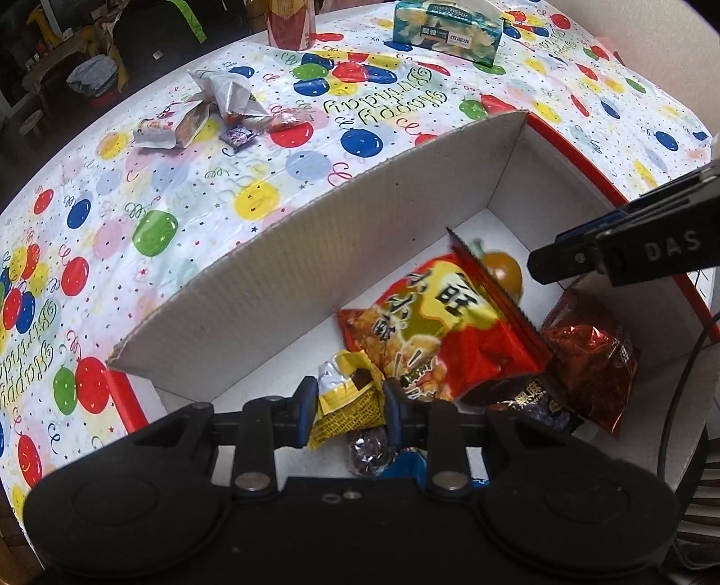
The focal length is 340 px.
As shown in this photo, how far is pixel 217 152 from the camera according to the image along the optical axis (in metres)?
0.30

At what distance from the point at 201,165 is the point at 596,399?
39.5 centimetres

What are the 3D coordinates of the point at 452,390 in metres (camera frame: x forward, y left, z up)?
(0.171, -0.053, -0.045)

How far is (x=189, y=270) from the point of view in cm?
24.7

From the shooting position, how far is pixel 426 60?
37.8 cm

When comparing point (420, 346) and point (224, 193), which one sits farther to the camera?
point (224, 193)

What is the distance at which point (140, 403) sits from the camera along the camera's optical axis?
115 mm

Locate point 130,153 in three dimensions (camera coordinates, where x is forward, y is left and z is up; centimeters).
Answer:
(30.9, 27.1, 18.6)

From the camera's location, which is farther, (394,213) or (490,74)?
(490,74)

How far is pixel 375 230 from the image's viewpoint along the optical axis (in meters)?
0.18

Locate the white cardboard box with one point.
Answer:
(315, 287)

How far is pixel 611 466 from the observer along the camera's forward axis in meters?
0.05

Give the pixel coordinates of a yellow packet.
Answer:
[344, 400]

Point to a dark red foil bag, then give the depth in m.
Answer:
(589, 360), 0.180 m

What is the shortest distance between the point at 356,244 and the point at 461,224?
0.12 meters

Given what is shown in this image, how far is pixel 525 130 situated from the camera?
18.6cm

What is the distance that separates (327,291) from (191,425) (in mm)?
131

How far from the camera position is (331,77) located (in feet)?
1.16

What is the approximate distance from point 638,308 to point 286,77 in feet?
1.48

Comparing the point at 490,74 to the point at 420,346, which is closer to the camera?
the point at 420,346
